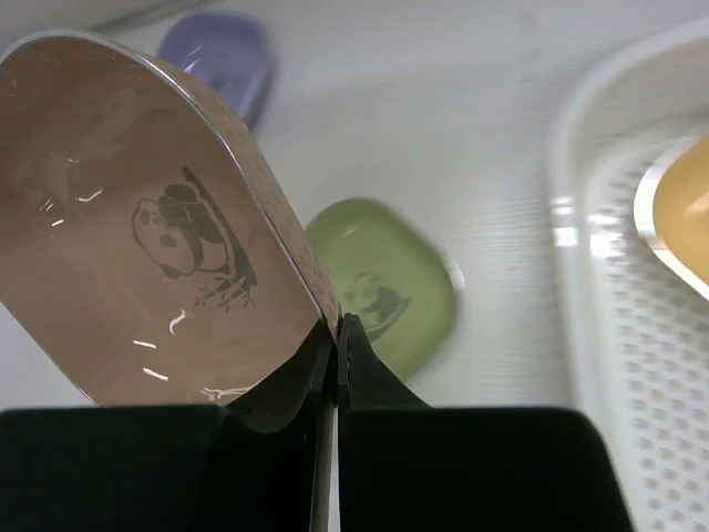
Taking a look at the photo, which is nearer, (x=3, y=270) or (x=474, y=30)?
(x=3, y=270)

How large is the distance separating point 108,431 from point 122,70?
131 mm

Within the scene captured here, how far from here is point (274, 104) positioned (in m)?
0.431

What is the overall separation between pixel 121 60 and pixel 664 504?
1.154 ft

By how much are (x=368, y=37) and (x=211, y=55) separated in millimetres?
171

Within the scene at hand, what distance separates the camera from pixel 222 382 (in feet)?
0.598

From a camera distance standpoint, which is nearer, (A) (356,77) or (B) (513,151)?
(B) (513,151)

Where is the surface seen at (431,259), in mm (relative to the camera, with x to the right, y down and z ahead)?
(58, -7, 339)

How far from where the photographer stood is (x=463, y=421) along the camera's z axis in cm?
3.3

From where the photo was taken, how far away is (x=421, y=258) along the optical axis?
343 millimetres

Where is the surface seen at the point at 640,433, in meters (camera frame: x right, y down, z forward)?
(0.180, 0.104, 0.274)

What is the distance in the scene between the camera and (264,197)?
0.116m

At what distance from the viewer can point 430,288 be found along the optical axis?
339mm

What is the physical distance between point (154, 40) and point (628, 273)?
0.551 m

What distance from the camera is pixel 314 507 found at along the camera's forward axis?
66mm

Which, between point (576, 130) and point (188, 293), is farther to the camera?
point (576, 130)

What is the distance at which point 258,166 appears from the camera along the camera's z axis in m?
0.122

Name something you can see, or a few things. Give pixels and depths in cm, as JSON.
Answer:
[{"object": "yellow-orange plate", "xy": [681, 211], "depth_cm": 26.6}, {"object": "brown plate", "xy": [144, 244], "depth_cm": 17.8}]
